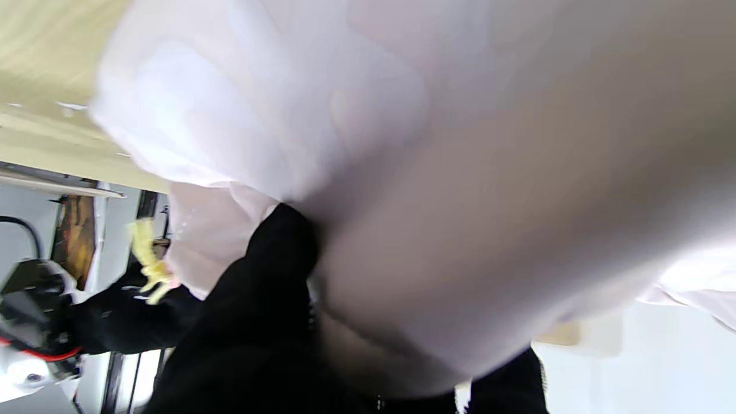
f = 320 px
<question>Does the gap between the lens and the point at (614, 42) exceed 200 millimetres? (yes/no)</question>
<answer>no</answer>
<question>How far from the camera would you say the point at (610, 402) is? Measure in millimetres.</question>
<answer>about 429 millimetres</answer>
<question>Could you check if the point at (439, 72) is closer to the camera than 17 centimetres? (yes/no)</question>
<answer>yes</answer>
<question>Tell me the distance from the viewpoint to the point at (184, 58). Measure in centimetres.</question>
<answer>about 11.8 centimetres</answer>
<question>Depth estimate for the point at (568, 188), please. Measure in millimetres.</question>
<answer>about 91 millimetres</answer>
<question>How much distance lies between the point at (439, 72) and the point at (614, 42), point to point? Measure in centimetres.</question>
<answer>about 4.3 centimetres</answer>
